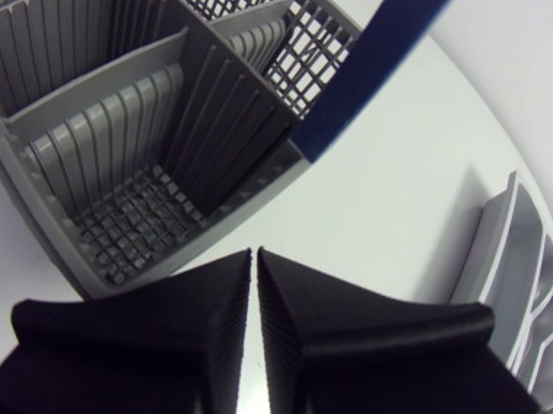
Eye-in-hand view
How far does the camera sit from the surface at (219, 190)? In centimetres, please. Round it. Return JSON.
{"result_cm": 17}
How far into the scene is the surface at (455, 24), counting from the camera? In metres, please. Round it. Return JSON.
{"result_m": 0.43}
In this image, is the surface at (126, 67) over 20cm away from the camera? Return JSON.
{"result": false}
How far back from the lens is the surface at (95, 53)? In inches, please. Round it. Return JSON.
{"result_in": 6}
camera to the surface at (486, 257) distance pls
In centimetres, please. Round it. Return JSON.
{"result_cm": 25}
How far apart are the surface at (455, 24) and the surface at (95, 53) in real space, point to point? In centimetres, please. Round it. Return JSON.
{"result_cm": 54}
